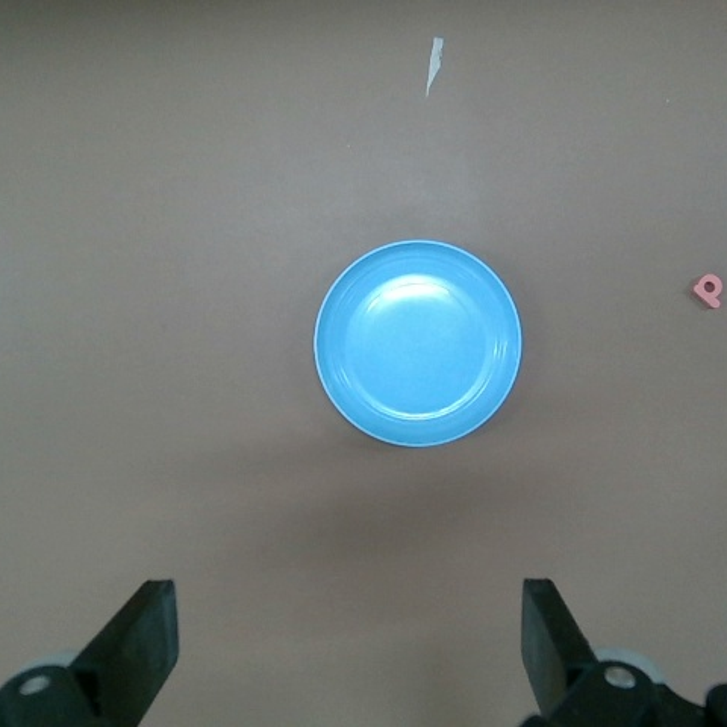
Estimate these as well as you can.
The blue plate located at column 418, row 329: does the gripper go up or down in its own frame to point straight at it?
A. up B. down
A.
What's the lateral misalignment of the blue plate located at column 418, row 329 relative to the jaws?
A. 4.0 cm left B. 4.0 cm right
B.
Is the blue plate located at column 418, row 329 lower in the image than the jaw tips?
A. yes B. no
B.
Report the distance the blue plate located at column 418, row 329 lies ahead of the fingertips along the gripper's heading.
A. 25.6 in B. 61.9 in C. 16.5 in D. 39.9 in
C.
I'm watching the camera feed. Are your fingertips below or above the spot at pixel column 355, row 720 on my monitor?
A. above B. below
A.
